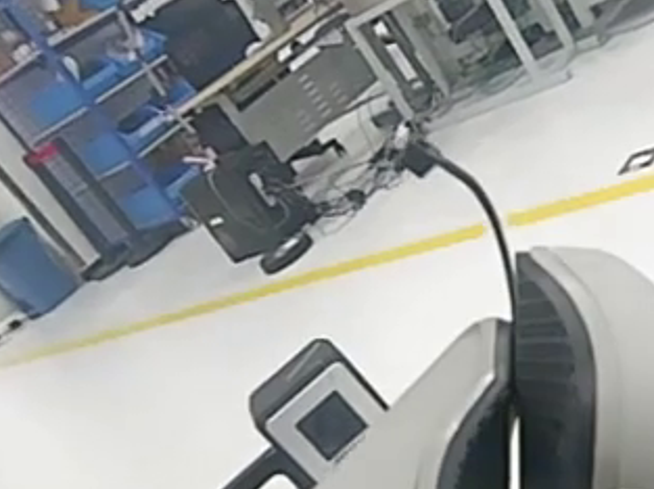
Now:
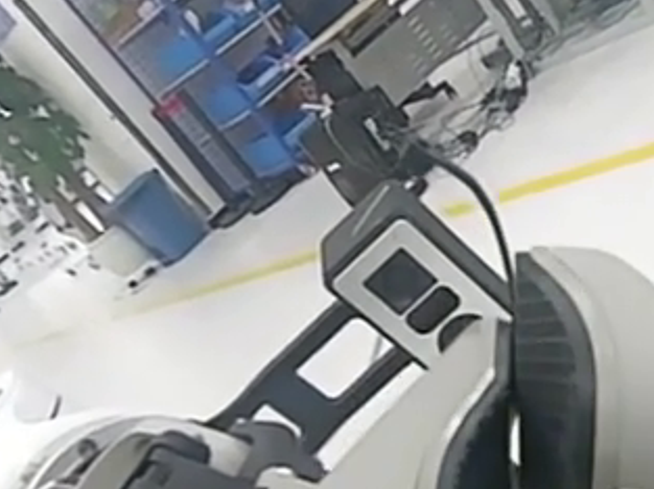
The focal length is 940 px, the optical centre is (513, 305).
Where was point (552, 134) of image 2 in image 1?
[439, 195]
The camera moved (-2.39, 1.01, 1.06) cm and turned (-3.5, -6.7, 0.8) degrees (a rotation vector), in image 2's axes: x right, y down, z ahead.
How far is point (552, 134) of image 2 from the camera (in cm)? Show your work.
Same point in image 1: (439, 195)
Lens distortion: small
With the camera's turn undone = (439, 195) rotated by (3.5, 6.7, -0.8) degrees = (547, 137)
Parallax in x = 547 - 552 = -5 px, too small to triangulate
Depth by eye ≈ 347.1 cm
